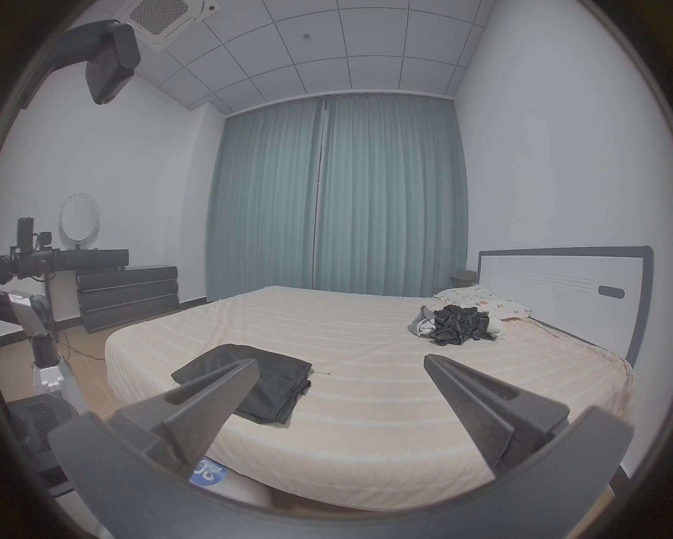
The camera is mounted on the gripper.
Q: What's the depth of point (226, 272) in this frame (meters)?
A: I'd estimate 2.23m.
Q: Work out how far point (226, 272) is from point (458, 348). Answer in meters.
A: About 2.57m.
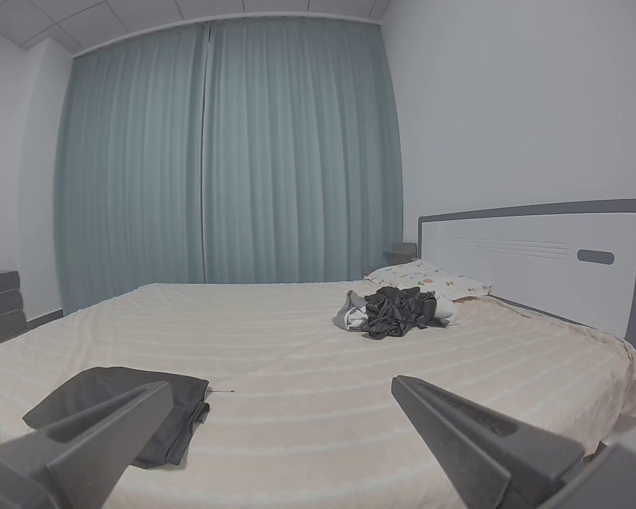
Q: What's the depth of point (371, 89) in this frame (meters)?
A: I'd estimate 1.97m.
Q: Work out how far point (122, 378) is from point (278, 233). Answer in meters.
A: About 1.60m.
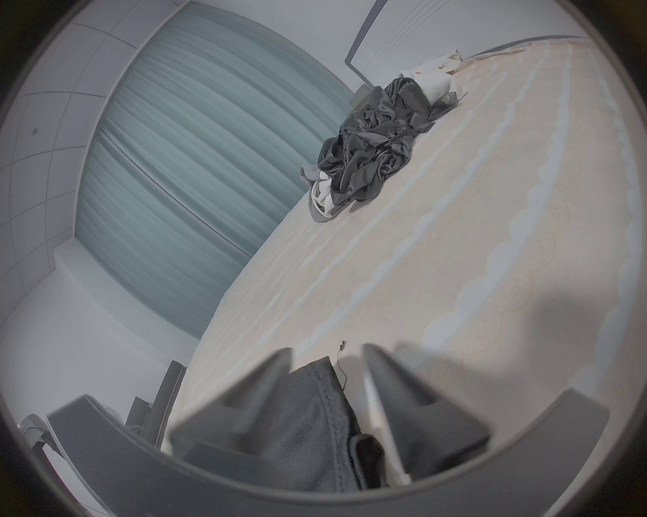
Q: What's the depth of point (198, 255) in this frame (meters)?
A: I'd estimate 1.54m.
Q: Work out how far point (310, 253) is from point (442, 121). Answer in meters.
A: About 0.36m.
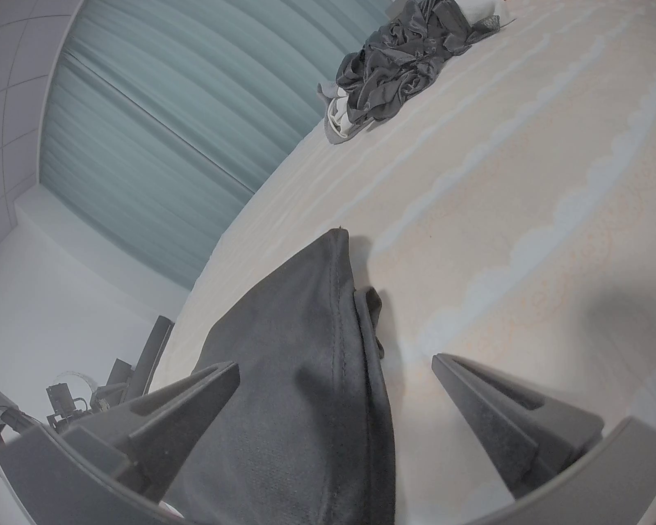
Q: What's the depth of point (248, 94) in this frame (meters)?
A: I'd estimate 1.15m.
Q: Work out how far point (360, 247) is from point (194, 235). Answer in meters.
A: About 2.17m.
